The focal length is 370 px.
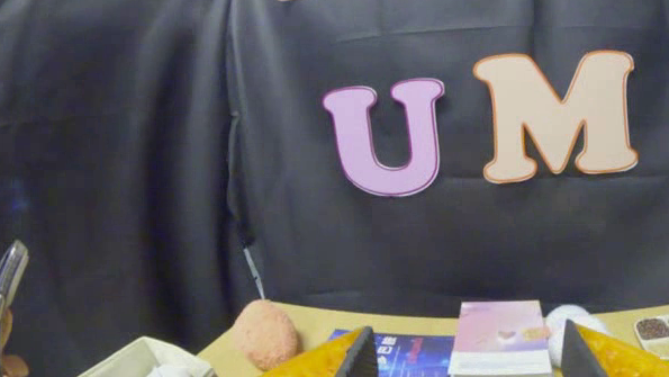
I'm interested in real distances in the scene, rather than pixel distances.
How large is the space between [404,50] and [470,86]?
194 mm

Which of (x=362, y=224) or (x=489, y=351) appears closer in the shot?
(x=489, y=351)

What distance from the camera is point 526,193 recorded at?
758 mm

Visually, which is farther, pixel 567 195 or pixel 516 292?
pixel 516 292

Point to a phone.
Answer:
[3, 303]

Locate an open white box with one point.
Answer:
[119, 376]

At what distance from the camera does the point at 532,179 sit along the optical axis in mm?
746

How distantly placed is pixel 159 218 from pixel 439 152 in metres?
0.748

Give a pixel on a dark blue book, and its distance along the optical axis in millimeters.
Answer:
[414, 361], 591 millimeters

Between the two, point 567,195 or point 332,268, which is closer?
point 567,195

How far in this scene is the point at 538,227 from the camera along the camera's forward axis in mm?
760

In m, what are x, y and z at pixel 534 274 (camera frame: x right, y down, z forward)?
(0.476, 0.247, 0.783)

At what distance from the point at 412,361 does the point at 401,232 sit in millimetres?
416

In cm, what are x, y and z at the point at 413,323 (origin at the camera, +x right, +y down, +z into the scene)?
(16.1, 35.4, 78.2)

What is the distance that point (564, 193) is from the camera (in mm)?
713

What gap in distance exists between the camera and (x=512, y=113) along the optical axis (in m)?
0.735

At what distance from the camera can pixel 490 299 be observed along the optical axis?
856 mm

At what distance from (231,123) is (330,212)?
416 millimetres

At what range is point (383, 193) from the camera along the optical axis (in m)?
0.931

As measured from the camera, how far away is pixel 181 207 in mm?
968
